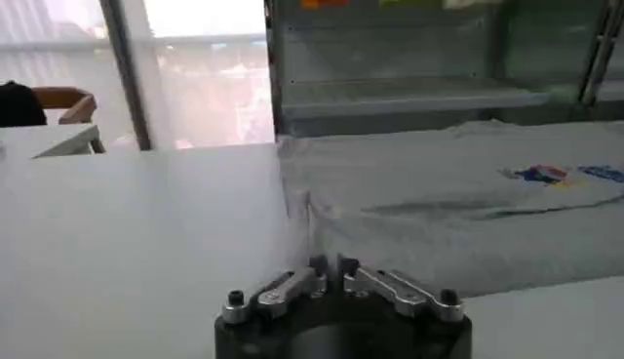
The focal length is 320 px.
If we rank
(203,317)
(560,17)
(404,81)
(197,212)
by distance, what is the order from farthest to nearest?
(404,81), (560,17), (197,212), (203,317)

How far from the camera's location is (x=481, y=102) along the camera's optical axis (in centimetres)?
106.1

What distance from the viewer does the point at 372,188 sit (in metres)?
0.349

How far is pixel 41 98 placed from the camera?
1.375 m

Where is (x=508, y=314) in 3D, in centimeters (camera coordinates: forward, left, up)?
(19.3, -11.8, -7.9)

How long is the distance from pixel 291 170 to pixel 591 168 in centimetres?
35.9

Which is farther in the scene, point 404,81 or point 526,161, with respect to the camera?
point 404,81

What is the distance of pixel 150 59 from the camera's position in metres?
1.476

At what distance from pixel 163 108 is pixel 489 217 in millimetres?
1610

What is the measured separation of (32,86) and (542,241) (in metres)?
2.013

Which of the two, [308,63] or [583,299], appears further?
[308,63]

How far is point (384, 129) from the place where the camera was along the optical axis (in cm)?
143.9

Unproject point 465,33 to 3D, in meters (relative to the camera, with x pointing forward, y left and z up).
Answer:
(1.326, -0.633, 0.622)

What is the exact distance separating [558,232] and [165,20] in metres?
1.624

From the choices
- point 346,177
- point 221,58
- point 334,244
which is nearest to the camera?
point 334,244

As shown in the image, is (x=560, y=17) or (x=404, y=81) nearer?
(x=560, y=17)

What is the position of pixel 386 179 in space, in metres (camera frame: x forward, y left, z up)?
(0.369, -0.084, 0.004)

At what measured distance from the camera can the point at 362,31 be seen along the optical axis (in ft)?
4.216

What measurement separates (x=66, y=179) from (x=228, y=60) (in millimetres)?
1231

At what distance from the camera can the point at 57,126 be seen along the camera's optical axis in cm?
63.2

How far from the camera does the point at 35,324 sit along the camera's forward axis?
0.647 feet

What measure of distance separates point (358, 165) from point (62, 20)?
1.674 meters

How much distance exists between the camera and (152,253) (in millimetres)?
258
